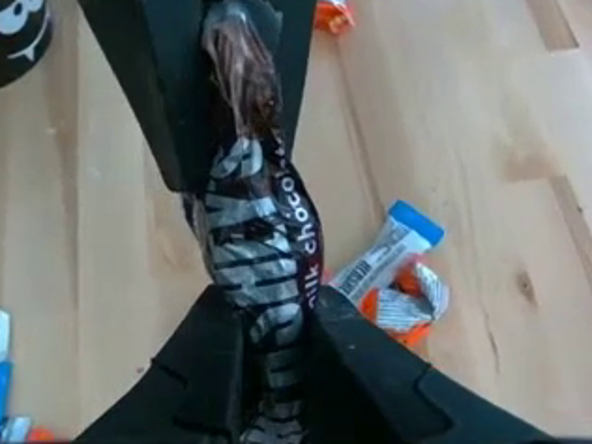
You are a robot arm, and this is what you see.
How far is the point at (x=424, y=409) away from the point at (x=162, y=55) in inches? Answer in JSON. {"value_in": 2.3}
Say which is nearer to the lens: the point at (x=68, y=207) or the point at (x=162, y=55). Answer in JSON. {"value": "point at (x=162, y=55)"}
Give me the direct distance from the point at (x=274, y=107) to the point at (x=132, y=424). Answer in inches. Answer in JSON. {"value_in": 2.0}
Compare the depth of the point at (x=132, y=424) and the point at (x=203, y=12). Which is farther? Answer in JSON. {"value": "point at (x=203, y=12)"}
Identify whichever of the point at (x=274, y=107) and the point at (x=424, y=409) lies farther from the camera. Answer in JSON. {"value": "point at (x=274, y=107)"}
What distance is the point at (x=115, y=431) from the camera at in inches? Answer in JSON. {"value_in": 2.3}
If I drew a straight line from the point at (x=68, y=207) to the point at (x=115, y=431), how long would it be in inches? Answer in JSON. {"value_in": 13.5}
